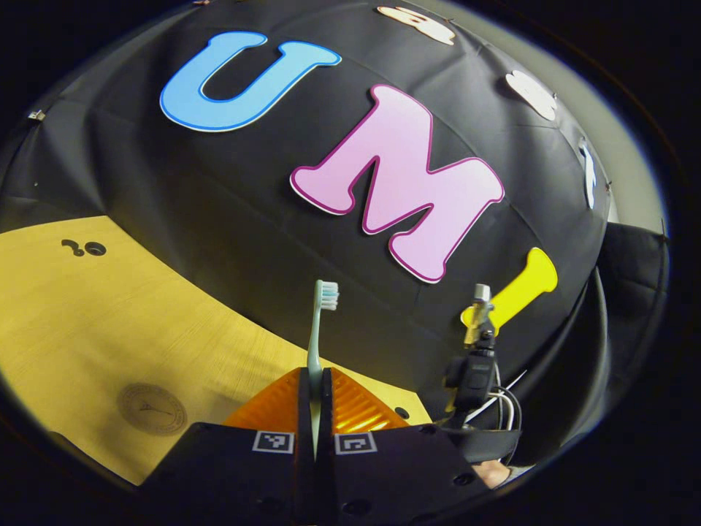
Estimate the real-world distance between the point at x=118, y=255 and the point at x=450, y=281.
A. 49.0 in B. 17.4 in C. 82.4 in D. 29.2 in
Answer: D
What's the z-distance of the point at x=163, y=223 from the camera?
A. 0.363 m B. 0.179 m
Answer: A
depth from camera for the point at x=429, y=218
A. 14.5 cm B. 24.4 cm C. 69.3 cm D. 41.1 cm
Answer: D
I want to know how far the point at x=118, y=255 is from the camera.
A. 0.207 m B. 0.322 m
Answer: B
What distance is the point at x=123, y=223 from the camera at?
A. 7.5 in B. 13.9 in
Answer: B
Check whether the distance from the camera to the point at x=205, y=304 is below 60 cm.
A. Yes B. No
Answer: A
